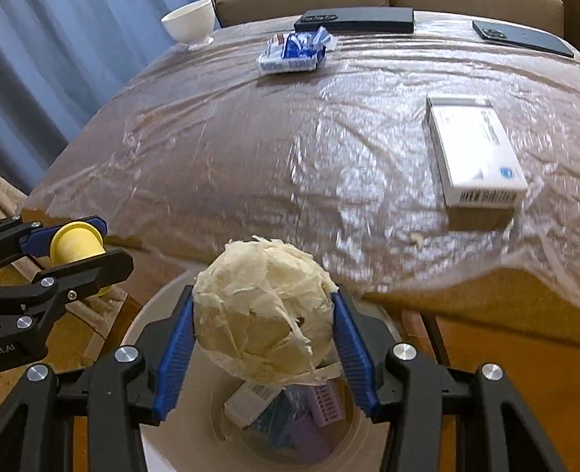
The spot at pixel (61, 117) or the spot at pixel (503, 282): which one is nearer the camera?
Answer:
the spot at pixel (503, 282)
How far does the camera sit from the spot at pixel (63, 108)? A rough figure will do.
Answer:
approx. 76 centimetres
How long would a straight line from the spot at pixel (63, 108) to the spot at pixel (53, 440) be? A rough figure will do.
Answer:
approx. 110 centimetres
20 centimetres: is the spot at pixel (202, 321) farther than that from the camera?
Answer:
no
Depth to the spot at pixel (53, 440), please. A rough figure will do.
Answer:
approx. 4 centimetres
